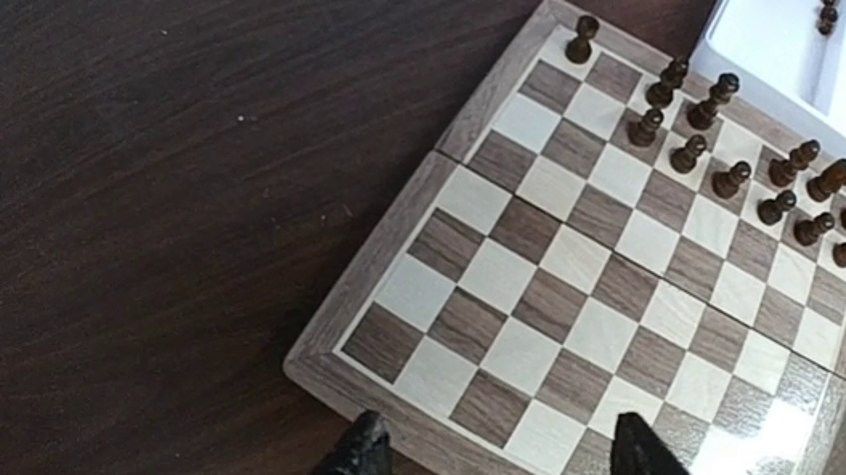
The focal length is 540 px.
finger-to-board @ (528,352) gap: 16.7cm.
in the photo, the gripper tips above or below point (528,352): Below.
